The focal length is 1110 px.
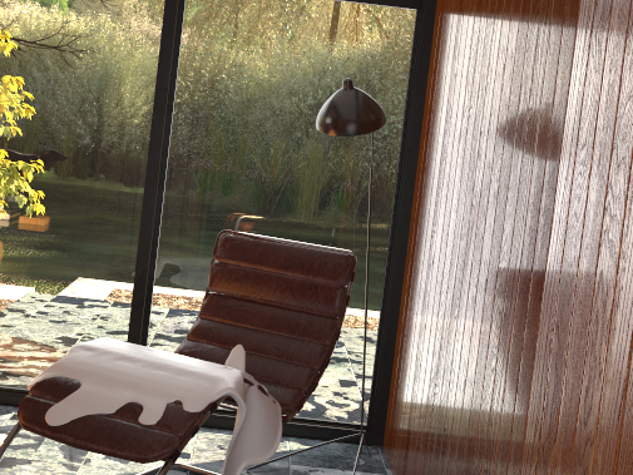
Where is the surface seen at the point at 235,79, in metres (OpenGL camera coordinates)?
(-0.35, 0.67, -4.69)

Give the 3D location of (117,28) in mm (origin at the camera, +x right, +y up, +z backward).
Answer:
(-835, 877, -4601)

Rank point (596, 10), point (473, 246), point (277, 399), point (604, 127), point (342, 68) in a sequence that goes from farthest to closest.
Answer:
point (342, 68)
point (277, 399)
point (473, 246)
point (596, 10)
point (604, 127)

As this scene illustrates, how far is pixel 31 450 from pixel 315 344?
1147 mm

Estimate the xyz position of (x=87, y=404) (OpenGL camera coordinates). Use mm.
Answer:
(-678, -491, -3302)

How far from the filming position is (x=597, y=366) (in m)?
2.01

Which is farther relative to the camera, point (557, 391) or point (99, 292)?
point (99, 292)

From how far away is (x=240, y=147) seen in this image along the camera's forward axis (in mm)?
4715

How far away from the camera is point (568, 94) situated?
2.40 m

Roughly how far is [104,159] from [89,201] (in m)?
0.19

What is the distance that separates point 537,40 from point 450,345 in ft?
3.64

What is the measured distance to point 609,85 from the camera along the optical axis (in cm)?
210

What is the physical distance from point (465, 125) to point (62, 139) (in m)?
1.86

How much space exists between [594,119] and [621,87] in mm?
152

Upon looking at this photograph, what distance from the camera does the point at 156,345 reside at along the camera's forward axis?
15.7 feet

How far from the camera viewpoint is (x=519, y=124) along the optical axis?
9.30 feet

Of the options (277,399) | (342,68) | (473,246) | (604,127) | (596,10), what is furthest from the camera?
(342,68)

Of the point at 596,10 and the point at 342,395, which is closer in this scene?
the point at 596,10

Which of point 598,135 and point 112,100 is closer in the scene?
point 598,135

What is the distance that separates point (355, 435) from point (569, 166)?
2477 millimetres

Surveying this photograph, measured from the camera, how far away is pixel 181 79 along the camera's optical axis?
4675 millimetres

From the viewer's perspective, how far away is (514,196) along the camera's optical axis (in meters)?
2.81

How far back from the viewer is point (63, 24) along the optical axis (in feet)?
15.1
